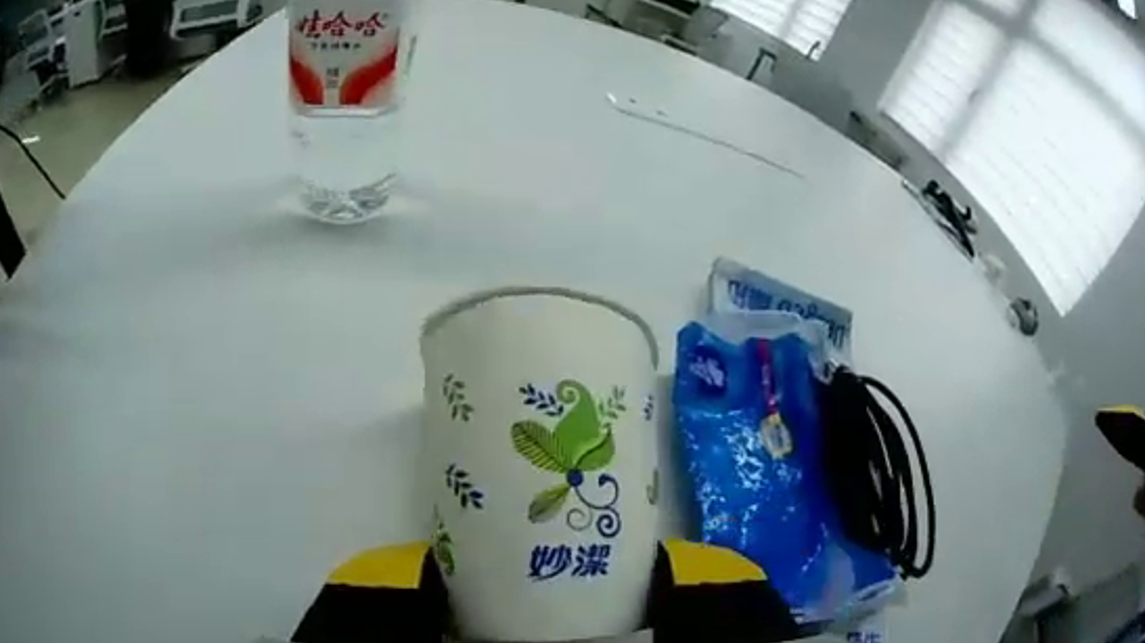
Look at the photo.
Prompt: At a 1 in opening, is the paper cup near (539, 468) narrow enough for the gripper fingers?
Response: nope

Prompt: When the paper cup near (539, 468) is moved over to the blue packet near (748, 394), does it end up farther from the camera or closer to it?
Response: farther

Prompt: Consider the paper cup near (539, 468). Is the blue packet near (748, 394) to its right or its left in the image?
Response: right

Prompt: The paper cup near (539, 468): which way does the plastic bottle near (348, 72) have to move to get there, right or left?
Response: right

